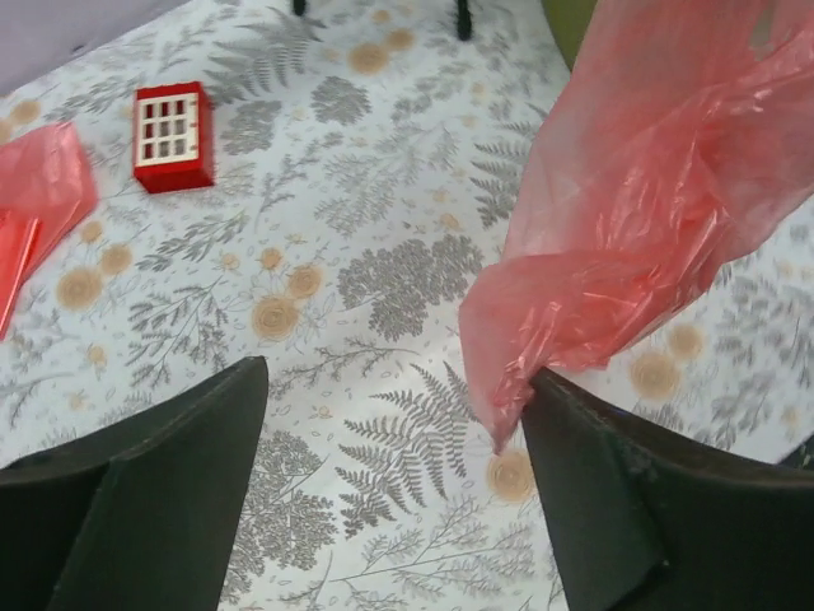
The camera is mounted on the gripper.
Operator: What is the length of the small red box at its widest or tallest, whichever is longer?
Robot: Approximately 100 mm
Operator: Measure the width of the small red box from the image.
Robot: Approximately 69 mm
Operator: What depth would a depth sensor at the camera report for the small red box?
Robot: Approximately 452 mm
